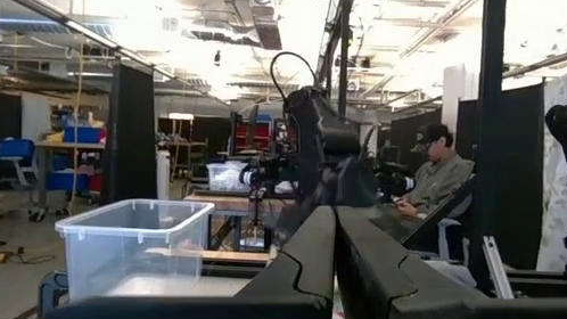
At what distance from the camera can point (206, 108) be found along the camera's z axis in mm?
5594

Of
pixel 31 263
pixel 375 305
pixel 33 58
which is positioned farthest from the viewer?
pixel 33 58

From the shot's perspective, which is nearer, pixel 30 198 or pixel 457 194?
pixel 457 194

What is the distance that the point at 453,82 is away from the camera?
459.2 centimetres

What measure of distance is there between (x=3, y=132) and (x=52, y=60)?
4.414 feet

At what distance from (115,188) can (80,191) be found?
1483 millimetres

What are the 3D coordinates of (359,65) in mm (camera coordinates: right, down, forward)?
(1111, -1368, 5331)

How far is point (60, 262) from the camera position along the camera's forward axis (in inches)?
127.96

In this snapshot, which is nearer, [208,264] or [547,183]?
[208,264]

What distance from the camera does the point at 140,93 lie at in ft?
12.291

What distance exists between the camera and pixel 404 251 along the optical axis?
0.074 metres

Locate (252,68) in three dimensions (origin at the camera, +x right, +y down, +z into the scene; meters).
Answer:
(-0.453, -1.334, 5.484)

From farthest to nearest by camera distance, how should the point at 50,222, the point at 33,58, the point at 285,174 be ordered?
the point at 33,58 → the point at 50,222 → the point at 285,174

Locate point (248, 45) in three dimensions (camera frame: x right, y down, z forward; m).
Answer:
(-0.492, -1.650, 5.361)

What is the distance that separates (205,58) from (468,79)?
11.951ft

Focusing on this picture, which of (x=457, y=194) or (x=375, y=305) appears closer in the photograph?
(x=375, y=305)

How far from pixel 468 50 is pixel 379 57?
1206 millimetres

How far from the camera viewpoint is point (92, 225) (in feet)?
2.085

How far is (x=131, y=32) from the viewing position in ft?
17.317

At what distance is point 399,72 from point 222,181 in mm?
3955

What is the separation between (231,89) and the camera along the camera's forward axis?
5535 millimetres

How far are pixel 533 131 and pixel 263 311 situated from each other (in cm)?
359.1

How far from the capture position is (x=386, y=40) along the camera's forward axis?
203.05 inches
